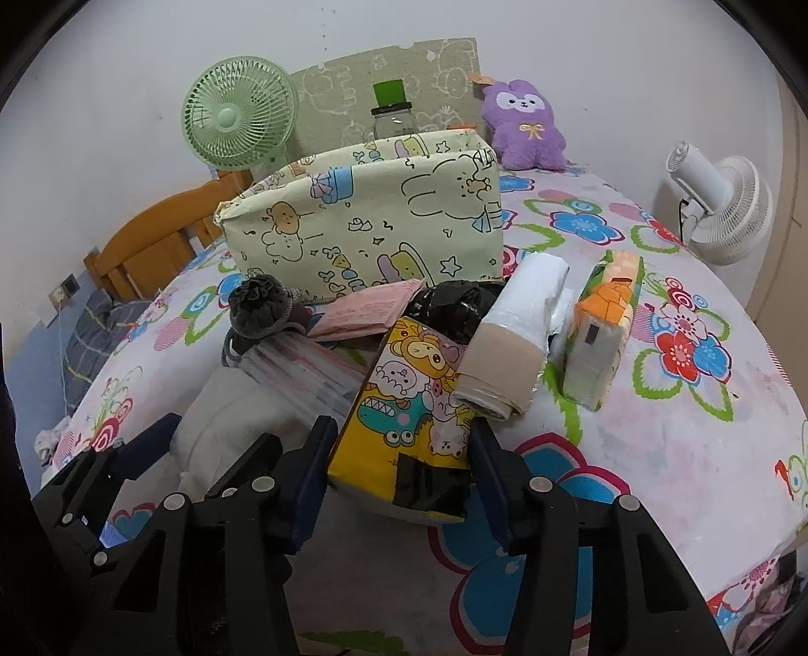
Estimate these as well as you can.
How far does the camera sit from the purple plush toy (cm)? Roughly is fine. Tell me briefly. Maybe 41 cm.
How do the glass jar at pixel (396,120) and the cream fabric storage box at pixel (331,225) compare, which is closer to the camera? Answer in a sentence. The cream fabric storage box is in front.
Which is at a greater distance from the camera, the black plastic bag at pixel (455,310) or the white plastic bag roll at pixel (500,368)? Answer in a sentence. My answer is the black plastic bag.
